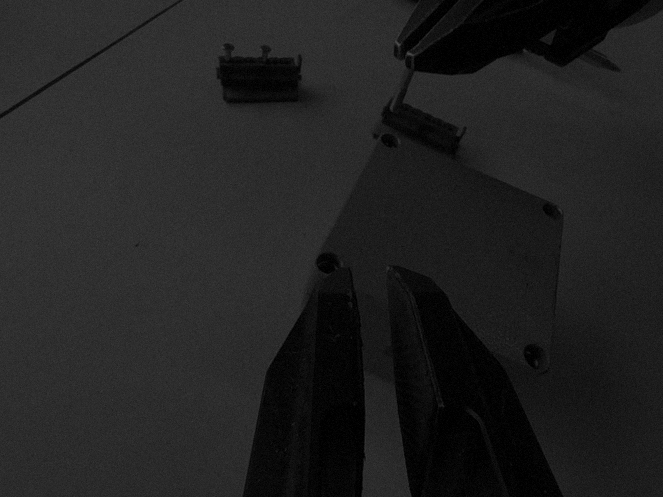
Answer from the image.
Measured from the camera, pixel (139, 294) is 16.6 centimetres away.
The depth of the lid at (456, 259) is 13.4 centimetres.
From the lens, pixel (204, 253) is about 18.1 centimetres away.
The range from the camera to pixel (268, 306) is 17.3 centimetres.
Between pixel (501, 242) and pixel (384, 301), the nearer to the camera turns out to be pixel (384, 301).
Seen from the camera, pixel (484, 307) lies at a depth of 12.8 centimetres.
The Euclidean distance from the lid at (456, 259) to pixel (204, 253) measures 10.8 centimetres.
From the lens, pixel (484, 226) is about 14.6 centimetres away.
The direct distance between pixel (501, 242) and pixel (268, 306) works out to 9.6 centimetres.
